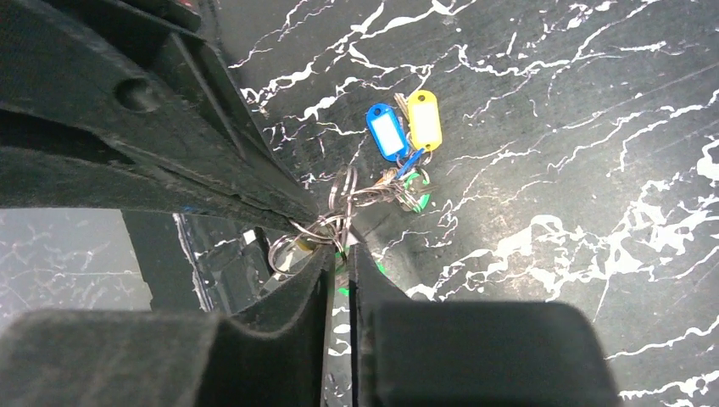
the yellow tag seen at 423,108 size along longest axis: 4.7 centimeters.
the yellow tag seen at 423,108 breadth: 2.2 centimeters.
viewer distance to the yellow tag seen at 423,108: 27.3 centimeters.
